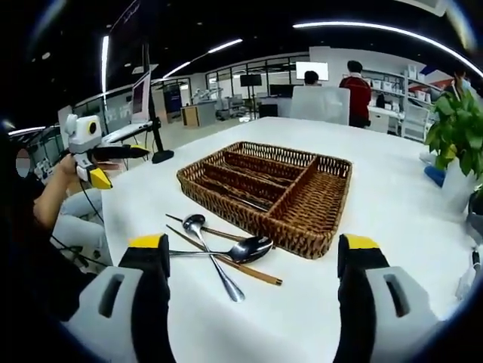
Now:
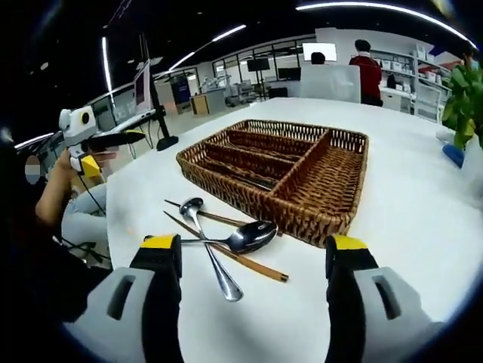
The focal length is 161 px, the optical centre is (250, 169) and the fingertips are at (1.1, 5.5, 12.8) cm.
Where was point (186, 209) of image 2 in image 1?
[189, 225]
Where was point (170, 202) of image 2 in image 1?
[171, 216]
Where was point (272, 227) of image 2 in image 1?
[268, 241]
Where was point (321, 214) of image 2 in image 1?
[308, 231]
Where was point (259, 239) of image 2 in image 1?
[259, 250]
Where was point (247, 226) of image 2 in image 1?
[246, 240]
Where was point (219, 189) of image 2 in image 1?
[220, 208]
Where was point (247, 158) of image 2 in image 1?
[244, 180]
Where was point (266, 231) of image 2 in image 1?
[264, 245]
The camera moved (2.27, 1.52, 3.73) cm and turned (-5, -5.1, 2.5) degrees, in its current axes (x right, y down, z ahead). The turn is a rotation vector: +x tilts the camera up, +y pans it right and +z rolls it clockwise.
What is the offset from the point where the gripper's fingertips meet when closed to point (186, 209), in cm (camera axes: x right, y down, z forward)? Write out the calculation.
Same point in image 1: (189, 225)
Lens distortion: small
Corrected for the turn = (189, 225) rotated by (5, 5.1, -2.5) degrees = (208, 210)
Parallax in x = 208 − 186 = 22 px
Pixels from centre = 208 − 250 = -42 px
Depth = (focal length × move right − pixels from centre × move ahead) ÷ parallax = (161 × 2.27 − (-42) × 3.73) ÷ 22 = (365.47 − (-156.66)) ÷ 22 = 522.13 ÷ 22 = 23.7 cm
Right of the camera ≈ -10.1 cm
Down from the camera ≈ 6.4 cm
Offset = (right, down, depth) − fingertips = (-10.1, 6.4, 23.7) − (1.1, 5.5, 12.8) = (-11.2, 0.9, 10.9) cm
Would closing now pinch that exact spot? no
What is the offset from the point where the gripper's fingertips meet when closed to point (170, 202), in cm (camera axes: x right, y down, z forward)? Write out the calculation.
Same point in image 1: (171, 216)
Lens distortion: significant, but it mostly cancels in the depth
Corrected for the turn = (171, 216) rotated by (5, 5.1, -2.5) degrees = (191, 203)
Parallax in x = 191 − 170 = 21 px
Pixels from centre = 191 − 250 = -59 px
Depth = (focal length × move right − pixels from centre × move ahead) ÷ parallax = (161 × 2.27 − (-59) × 3.73) ÷ 21 = (365.47 − (-220.07)) ÷ 21 = 585.54 ÷ 21 = 27.9 cm
Right of the camera ≈ -15.5 cm
Down from the camera ≈ 6.3 cm
Offset = (right, down, depth) − fingertips = (-15.5, 6.3, 27.9) − (1.1, 5.5, 12.8) = (-16.6, 0.8, 15.1) cm
Would closing now pinch that exact spot? no
